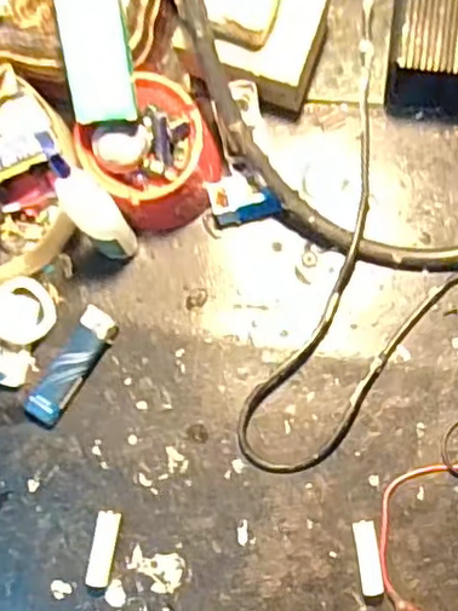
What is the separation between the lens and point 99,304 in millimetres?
510

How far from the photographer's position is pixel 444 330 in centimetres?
48.0

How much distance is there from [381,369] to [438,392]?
4.3 cm

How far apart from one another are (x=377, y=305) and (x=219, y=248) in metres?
0.115

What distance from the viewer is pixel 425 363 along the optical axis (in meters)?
0.478

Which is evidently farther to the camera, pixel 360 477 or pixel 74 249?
pixel 74 249

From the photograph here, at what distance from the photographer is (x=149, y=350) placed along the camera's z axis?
1.643 feet

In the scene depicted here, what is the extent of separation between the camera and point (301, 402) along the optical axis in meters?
0.482

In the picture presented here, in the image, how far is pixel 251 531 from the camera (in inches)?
18.40

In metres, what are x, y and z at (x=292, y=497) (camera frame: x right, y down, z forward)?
(0.042, 0.130, 0.466)

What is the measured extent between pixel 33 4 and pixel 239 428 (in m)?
0.286

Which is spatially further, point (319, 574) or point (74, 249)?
point (74, 249)

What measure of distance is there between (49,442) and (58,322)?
0.081m

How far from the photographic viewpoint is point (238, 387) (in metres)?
0.487

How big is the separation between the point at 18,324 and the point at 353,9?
0.311m

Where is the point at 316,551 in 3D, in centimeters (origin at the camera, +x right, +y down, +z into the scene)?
(5.8, 16.7, 46.0)

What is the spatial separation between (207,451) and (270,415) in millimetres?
49

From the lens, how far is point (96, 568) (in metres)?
0.465

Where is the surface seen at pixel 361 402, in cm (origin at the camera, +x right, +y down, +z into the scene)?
(9.0, 6.6, 47.3)

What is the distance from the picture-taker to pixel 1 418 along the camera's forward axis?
0.505 meters
